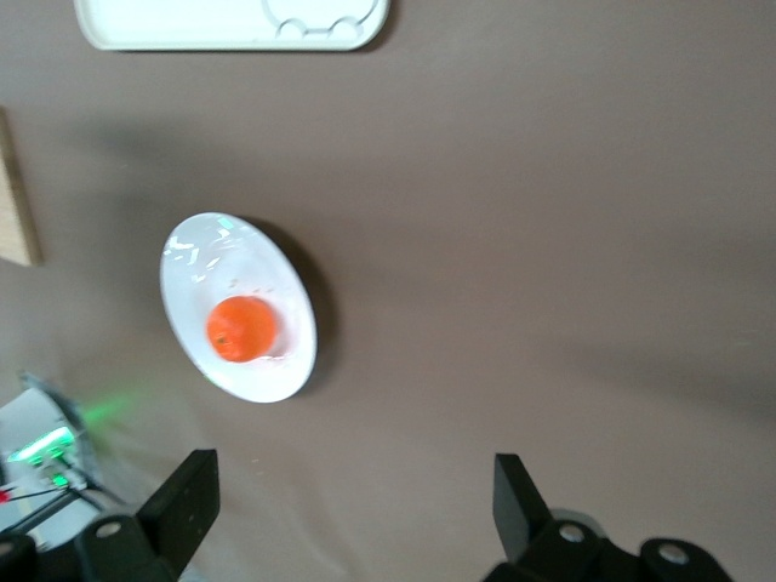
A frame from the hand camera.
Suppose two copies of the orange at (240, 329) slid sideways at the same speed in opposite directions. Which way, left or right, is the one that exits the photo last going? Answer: Right.
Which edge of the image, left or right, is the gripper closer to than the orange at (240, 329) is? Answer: Right.
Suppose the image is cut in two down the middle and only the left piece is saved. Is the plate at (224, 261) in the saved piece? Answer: Yes.
